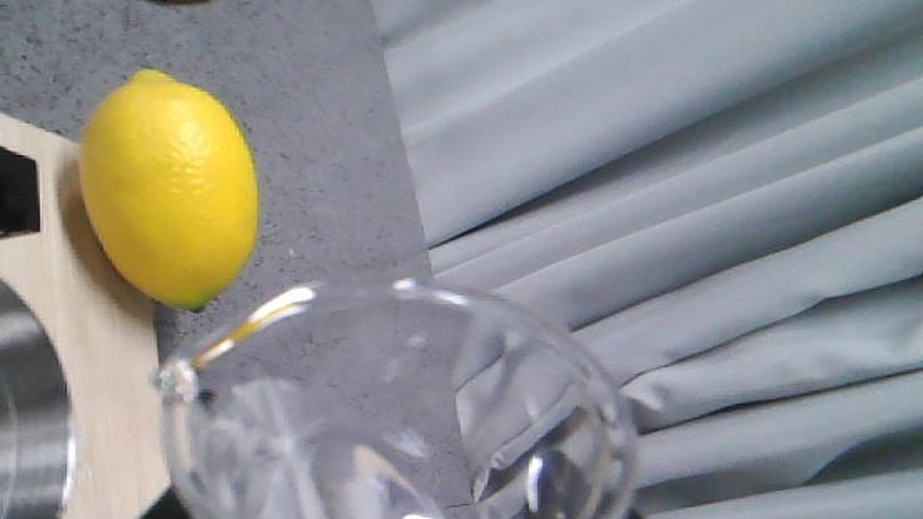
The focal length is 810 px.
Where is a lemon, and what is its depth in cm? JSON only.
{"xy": [167, 169], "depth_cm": 28.1}
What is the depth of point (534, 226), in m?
0.63
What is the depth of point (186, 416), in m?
0.09
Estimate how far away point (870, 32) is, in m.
0.54
